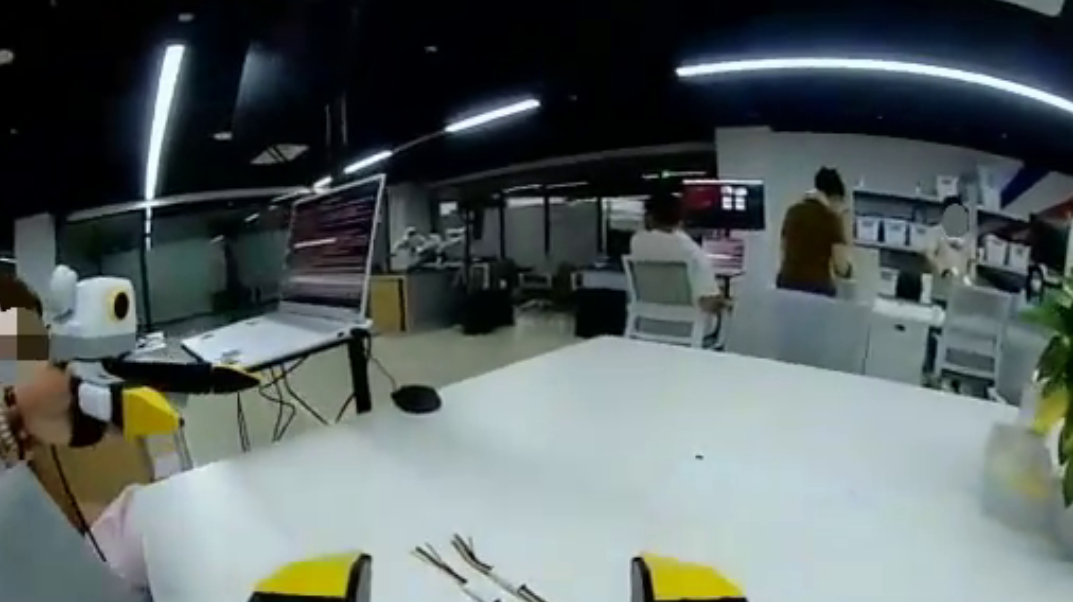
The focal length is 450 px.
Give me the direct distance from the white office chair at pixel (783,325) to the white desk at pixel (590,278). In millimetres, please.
Approx. 3420 mm.

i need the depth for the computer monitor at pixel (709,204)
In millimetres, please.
Approx. 2974 mm.

